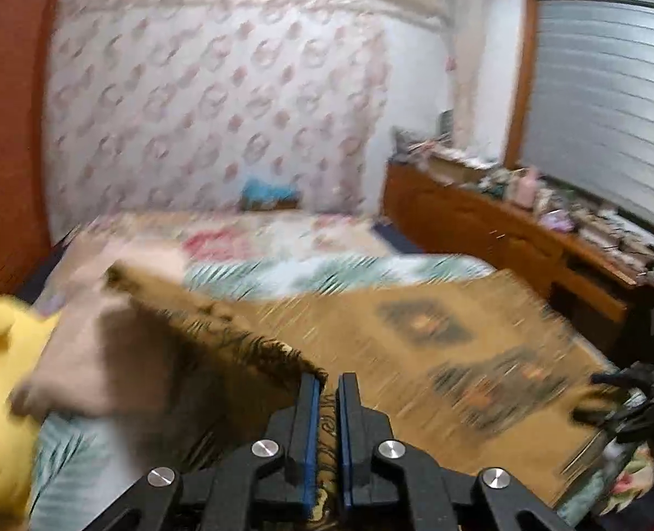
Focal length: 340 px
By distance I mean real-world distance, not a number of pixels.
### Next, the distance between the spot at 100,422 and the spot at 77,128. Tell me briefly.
~2.09 metres

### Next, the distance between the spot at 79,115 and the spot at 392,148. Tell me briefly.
~2.14 metres

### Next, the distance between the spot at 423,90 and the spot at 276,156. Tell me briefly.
~1.22 metres

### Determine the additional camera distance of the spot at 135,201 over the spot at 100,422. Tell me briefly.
By about 1.64 metres.

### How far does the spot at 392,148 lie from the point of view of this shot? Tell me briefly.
2.37 metres.

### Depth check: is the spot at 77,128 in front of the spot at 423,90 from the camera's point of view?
Yes.

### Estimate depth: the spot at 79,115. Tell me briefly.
1.47 metres, roughly.

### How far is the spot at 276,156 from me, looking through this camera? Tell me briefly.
I'd say 2.09 metres.

